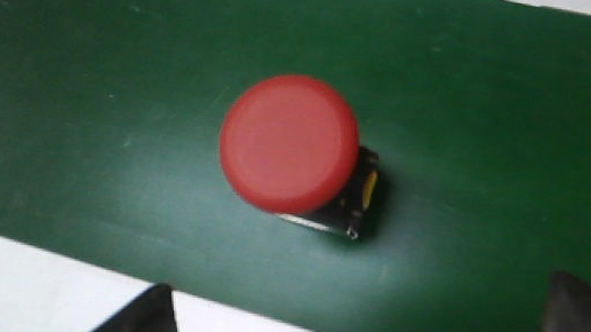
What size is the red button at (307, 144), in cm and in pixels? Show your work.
Actual span ≈ 3.9 cm
Edge pixels: (220, 144), (358, 144)
Span in pixels = 358 − 220 = 138 px
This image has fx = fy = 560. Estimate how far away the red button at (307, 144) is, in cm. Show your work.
Distance = focal length × actual span / span in pixels = 560 × 3.9 / 138 = 15.8 cm
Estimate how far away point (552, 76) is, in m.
0.23
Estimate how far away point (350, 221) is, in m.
0.19
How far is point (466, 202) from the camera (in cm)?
21.7
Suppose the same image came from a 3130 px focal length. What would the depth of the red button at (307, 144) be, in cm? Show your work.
Distance = focal length × actual span / span in pixels = 3130 × 3.9 / 138 = 88.5 cm
